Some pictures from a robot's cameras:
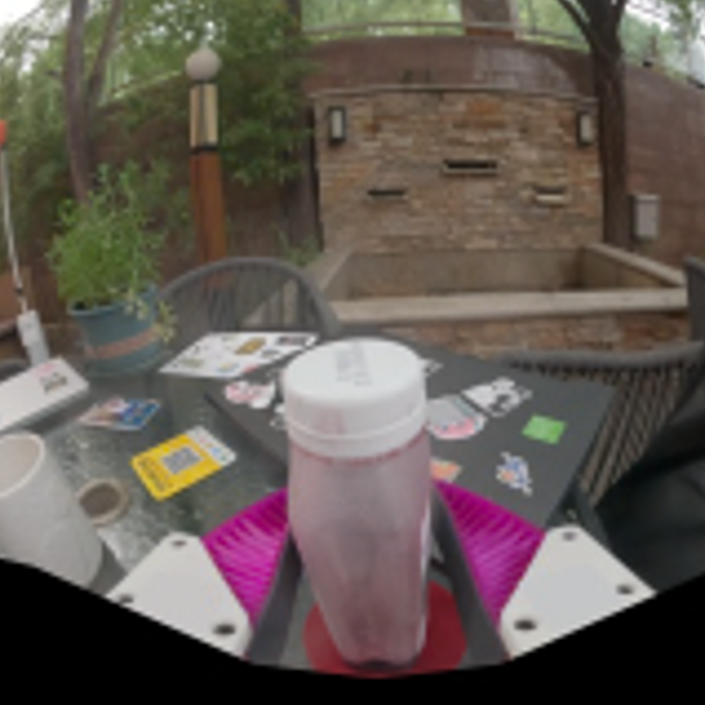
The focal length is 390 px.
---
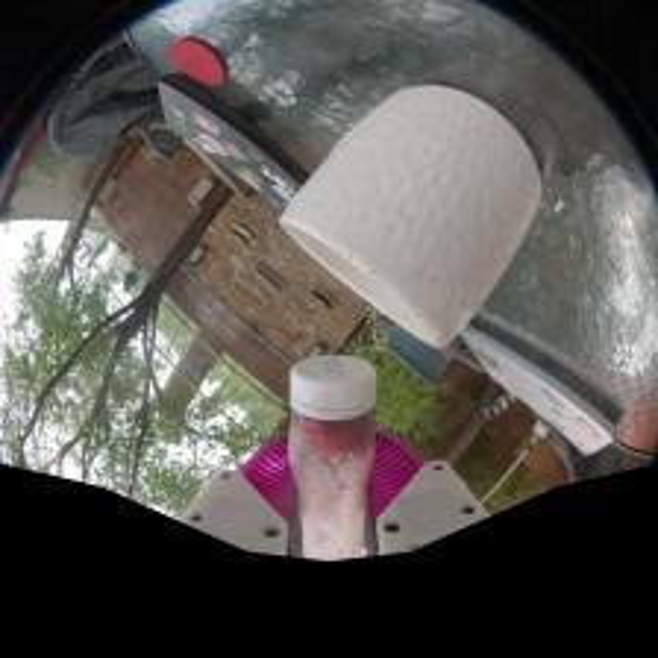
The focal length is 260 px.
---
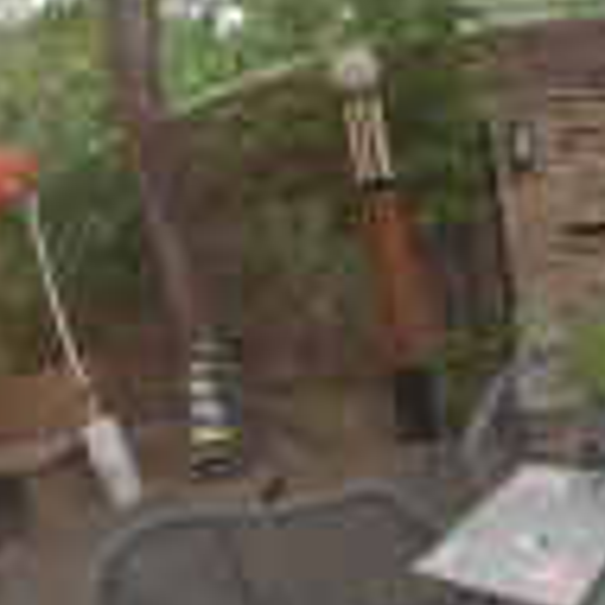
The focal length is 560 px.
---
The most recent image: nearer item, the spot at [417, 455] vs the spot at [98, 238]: The spot at [417, 455]
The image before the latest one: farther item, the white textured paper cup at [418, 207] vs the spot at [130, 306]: The spot at [130, 306]
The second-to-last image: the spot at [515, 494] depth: 2.5 metres
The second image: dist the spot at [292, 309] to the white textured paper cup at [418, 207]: 3.4 metres
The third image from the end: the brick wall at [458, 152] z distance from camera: 2.9 metres
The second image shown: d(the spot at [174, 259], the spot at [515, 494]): 6.5 metres
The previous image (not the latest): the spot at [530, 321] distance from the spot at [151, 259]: 4.5 metres
